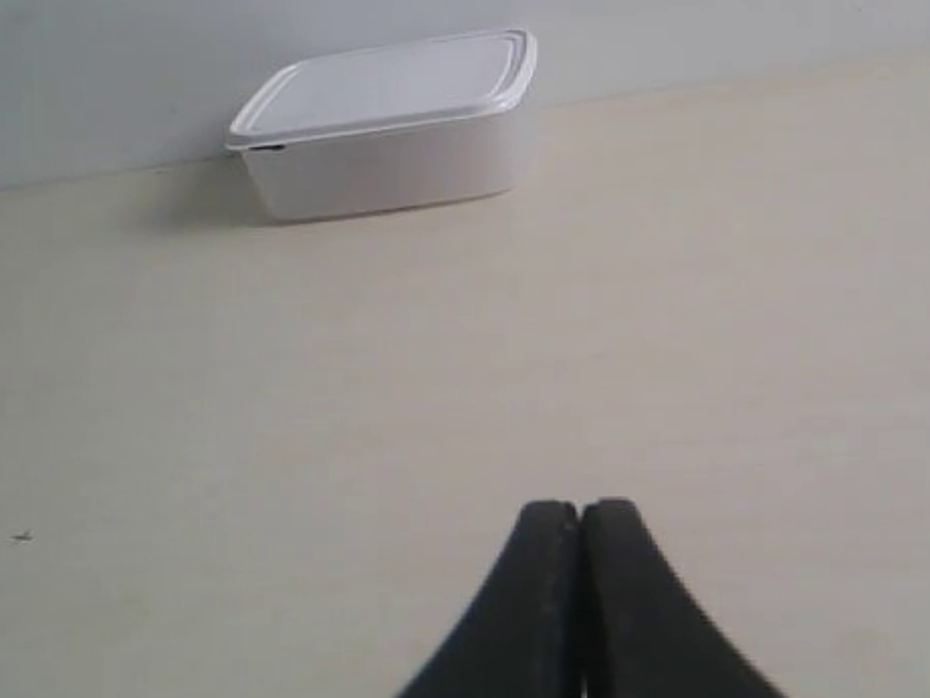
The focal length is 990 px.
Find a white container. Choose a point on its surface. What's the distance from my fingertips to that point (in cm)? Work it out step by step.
Where the fingertips would meet: at (581, 576), depth ≈ 12.0 cm
White container: at (412, 124), depth ≈ 57.9 cm
Forward = object depth − fingertip depth = 57.9 − 12.0 = 45.9 cm
Right of the fingertips ≈ -9.2 cm
Down from the fingertips ≈ -13.4 cm
Distance = √(forward² + right² + down²) = √(45.9² + (-9.2)² + (-13.4)²) = 48.7 cm
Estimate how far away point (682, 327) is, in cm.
46.0
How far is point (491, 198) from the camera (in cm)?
60.8
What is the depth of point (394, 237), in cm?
58.9
